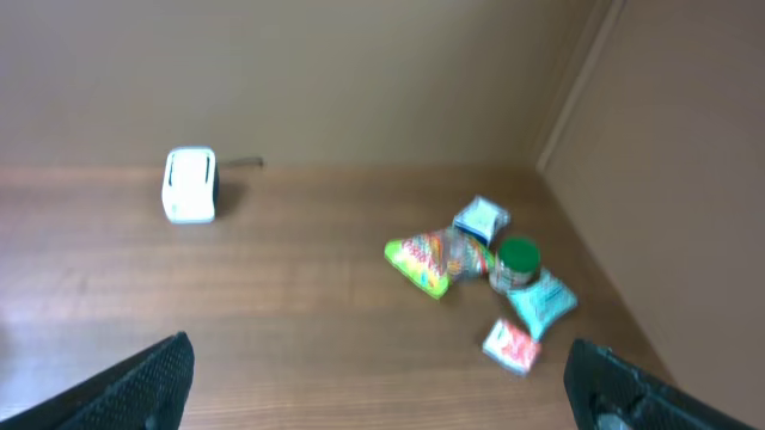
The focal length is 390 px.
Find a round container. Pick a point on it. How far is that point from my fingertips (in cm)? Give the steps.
Where the fingertips would meet: at (378, 355), depth ≈ 9.5 cm
Round container: at (519, 257), depth ≈ 65.1 cm
Forward = object depth − fingertip depth = 65.1 − 9.5 = 55.6 cm
Right of the fingertips ≈ 23.6 cm
Down from the fingertips ≈ 3.9 cm
Total distance = √(forward² + right² + down²) = √(55.6² + 23.6² + 3.9²) = 60.5 cm
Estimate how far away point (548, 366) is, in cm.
60.0
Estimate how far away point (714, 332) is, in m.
0.548
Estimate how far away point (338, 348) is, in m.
0.592
